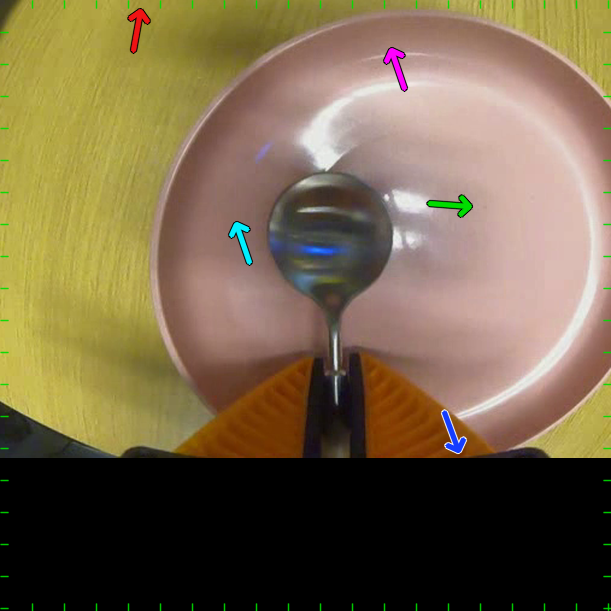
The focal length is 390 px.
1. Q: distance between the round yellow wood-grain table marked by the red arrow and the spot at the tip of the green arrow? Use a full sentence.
The vector from the round yellow wood-grain table marked by the red arrow to the spot at the tip of the green arrow has a length of 187 mm.
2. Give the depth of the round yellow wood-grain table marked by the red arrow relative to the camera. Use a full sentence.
The estimated depth of the round yellow wood-grain table marked by the red arrow from the camera is 154 mm.
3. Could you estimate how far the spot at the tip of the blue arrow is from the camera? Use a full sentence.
Along the camera's viewing axis, the spot at the tip of the blue arrow is 79 mm out.
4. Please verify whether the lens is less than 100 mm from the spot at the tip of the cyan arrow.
no
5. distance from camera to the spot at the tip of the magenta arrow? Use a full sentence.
From the lens, the spot at the tip of the magenta arrow is about 135 mm away.
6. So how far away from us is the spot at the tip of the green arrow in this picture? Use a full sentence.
From where the picture was taken, the spot at the tip of the green arrow is about 152 mm away.
